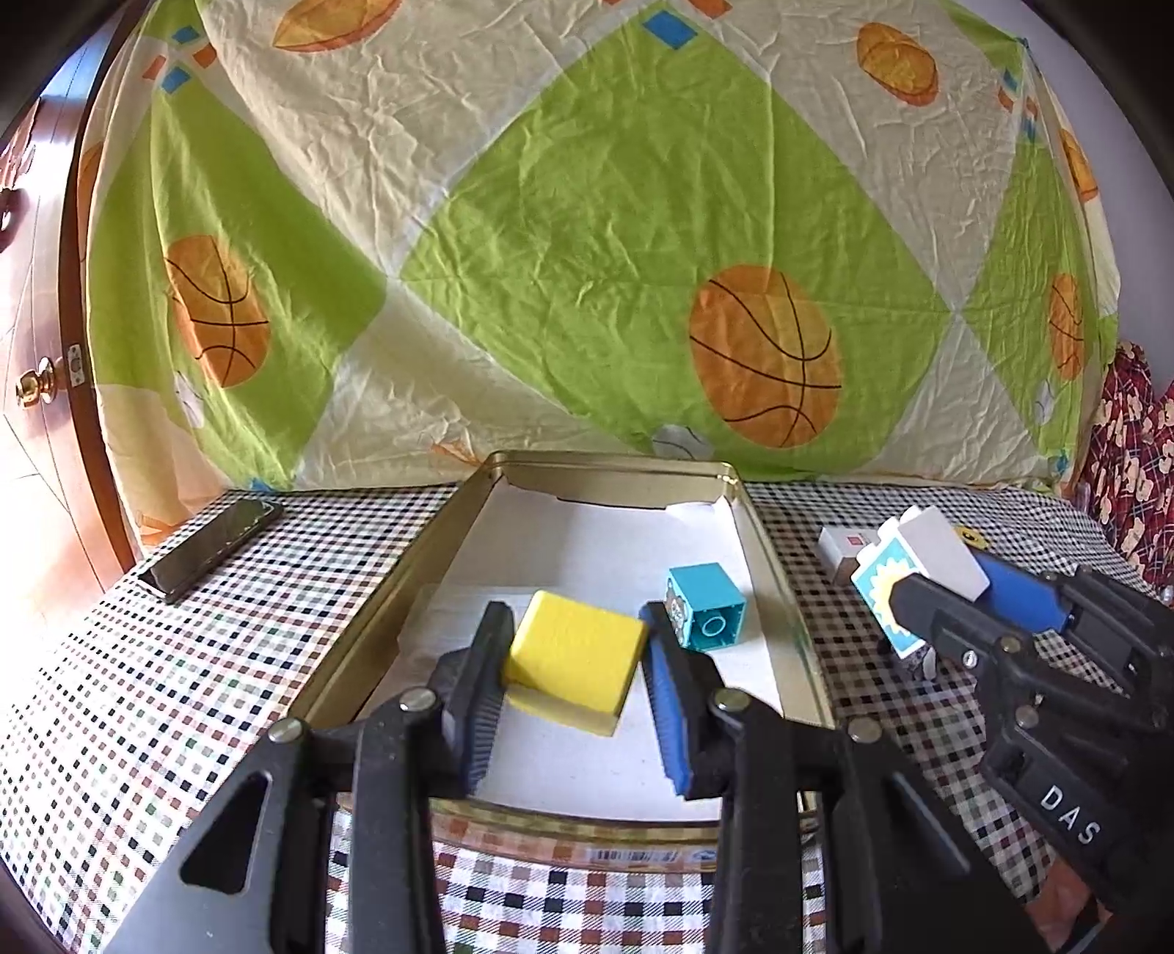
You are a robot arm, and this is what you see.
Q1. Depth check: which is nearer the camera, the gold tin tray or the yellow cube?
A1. The yellow cube

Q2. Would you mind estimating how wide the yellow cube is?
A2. Approximately 2.8 centimeters

